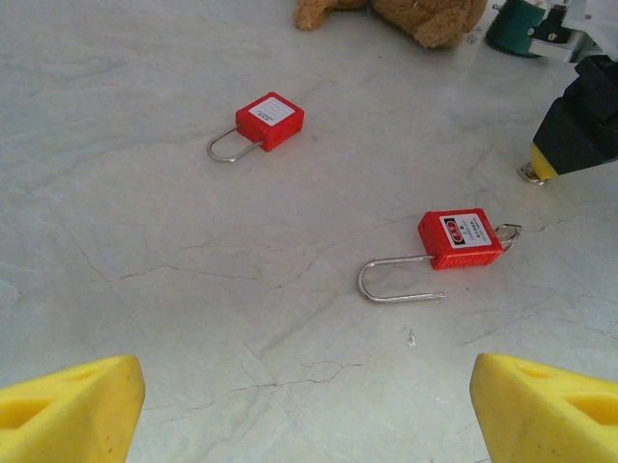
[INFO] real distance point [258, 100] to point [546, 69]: 374 mm
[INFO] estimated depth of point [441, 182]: 320 mm
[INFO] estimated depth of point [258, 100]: 321 mm
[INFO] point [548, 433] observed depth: 67 mm
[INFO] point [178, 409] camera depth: 197 mm
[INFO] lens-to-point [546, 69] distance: 460 mm
